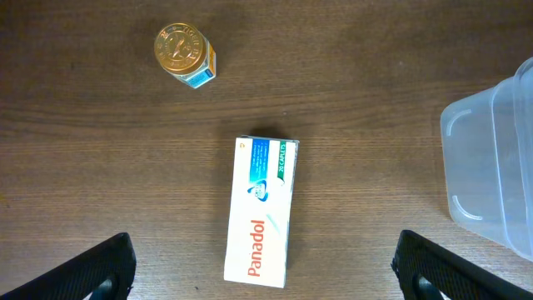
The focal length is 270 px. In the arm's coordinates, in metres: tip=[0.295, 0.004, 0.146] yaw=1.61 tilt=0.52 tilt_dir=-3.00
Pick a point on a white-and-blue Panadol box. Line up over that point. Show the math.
White-and-blue Panadol box: pixel (265, 155)
Spot straight below the gripper: (274, 201)
Offset right in the image ≈ -0.008 m
Offset up in the image ≈ 0.037 m
Image right, in the arm's axes = (cos(yaw), sin(yaw)) = (cos(1.61), sin(1.61)) = (-0.039, 0.999)
Image up, in the arm's axes = (-sin(yaw), cos(yaw)) = (-0.999, -0.039)
Move = offset right * image right + offset up * image up = -0.008 * (-0.039, 0.999) + 0.037 * (-0.999, -0.039) = (-0.037, -0.009) m
Goal = tip + move = (0.295, 0.004) + (-0.037, -0.009) = (0.258, -0.005) m
Distance to move = sqrt((-0.037)^2 + (-0.009)^2) = 0.038 m
Lined up to begin with (within 0.02 m)? 0.038 >= 0.02, so no
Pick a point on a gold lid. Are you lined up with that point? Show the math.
Gold lid: pixel (180, 46)
Spot straight below the gripper: (274, 201)
Offset right in the image ≈ -0.073 m
Offset up in the image ≈ 0.120 m
Image right, in the arm's axes = (cos(yaw), sin(yaw)) = (cos(1.61), sin(1.61)) = (-0.039, 0.999)
Image up, in the arm's axes = (-sin(yaw), cos(yaw)) = (-0.999, -0.039)
Move = offset right * image right + offset up * image up = -0.073 * (-0.039, 0.999) + 0.120 * (-0.999, -0.039) = (-0.117, -0.078) m
Goal = tip + move = (0.295, 0.004) + (-0.117, -0.078) = (0.178, -0.074) m
Distance to move = sqrt((-0.117)^2 + (-0.078)^2) = 0.141 m
Lined up (within 0.02 m)? 0.141 >= 0.02, so no
